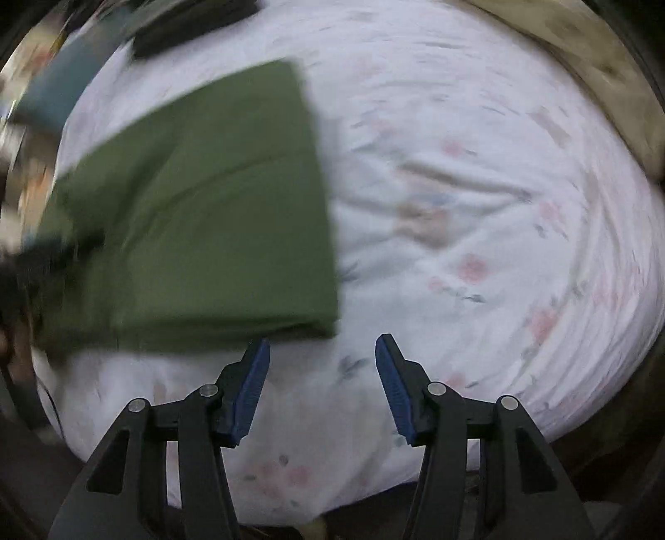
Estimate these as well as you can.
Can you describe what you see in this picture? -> My two dark gripper fingers with blue pads are above a white floral sheet, with a folded green cloth lying on the left and a tan fabric at the upper right.
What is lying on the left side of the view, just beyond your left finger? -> A green piece of folded cloth
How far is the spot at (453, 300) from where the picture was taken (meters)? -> 0.150 meters
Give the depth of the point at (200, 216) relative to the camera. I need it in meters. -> 0.158 meters
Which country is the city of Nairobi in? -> Nairobi is in Kenya.
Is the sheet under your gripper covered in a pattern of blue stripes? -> No, the sheet is white with a pattern of pinkish flowers.
